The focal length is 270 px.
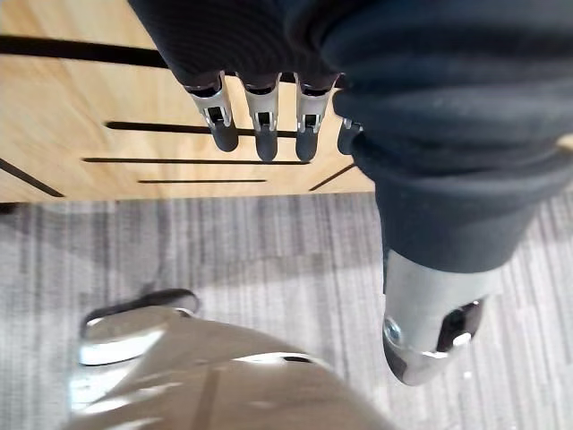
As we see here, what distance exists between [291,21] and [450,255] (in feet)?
0.226

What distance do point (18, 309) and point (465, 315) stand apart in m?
0.777

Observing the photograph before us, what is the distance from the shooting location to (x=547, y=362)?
2.829ft

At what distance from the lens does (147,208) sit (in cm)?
63.6

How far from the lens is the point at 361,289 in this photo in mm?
744

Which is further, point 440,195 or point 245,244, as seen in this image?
point 245,244

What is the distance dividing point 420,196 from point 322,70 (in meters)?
0.049

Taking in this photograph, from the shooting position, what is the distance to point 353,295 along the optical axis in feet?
2.408

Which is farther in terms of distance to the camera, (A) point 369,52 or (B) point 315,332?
(B) point 315,332

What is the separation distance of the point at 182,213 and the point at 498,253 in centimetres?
66.8

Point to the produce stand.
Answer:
[90, 107]

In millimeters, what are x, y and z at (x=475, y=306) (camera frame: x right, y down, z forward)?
(54, 25, 80)

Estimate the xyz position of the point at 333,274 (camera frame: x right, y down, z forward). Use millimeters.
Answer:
(107, 139, 731)

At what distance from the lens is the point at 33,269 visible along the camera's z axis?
22.13 inches

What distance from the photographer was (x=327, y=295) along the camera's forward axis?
0.715m

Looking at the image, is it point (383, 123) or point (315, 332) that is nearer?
point (383, 123)

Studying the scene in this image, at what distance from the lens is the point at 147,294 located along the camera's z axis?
60.6 centimetres

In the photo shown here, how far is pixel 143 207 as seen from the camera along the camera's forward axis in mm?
634
